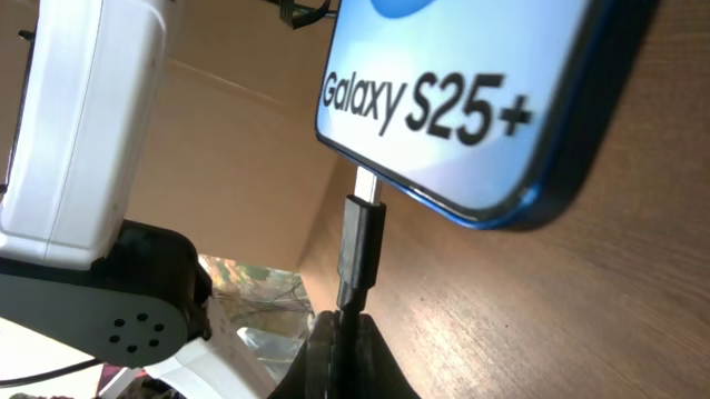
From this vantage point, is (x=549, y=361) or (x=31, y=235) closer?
(x=31, y=235)

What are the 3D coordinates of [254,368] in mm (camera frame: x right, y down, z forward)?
(-96, 160, 341)

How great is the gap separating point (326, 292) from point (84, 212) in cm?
57.5

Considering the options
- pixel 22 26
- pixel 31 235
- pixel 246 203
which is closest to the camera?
pixel 31 235

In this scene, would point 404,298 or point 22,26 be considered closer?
point 404,298

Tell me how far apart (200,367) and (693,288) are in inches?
14.29

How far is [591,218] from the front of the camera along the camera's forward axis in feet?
1.021

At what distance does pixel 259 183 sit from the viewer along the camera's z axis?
856mm

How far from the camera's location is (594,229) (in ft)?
1.008

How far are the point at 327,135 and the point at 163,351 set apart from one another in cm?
24.7

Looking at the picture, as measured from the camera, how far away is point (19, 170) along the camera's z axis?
0.196 m

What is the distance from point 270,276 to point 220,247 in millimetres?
1572

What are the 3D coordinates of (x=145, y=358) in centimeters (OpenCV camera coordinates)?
(-14.8, 11.2, 25.2)

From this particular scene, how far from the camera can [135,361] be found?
0.250 meters

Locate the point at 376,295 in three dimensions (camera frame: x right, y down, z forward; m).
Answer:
(0.034, 0.153, 0.579)

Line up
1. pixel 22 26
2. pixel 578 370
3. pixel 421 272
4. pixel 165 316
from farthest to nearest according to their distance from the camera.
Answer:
1. pixel 22 26
2. pixel 421 272
3. pixel 578 370
4. pixel 165 316

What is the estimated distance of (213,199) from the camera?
0.836 m

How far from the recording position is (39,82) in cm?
18.4

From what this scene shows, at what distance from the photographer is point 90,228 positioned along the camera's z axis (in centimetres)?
21.9

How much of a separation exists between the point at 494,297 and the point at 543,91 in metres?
0.383

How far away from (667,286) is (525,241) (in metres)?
0.121

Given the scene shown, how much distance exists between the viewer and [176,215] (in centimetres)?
82.2

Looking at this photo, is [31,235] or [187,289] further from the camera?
[187,289]
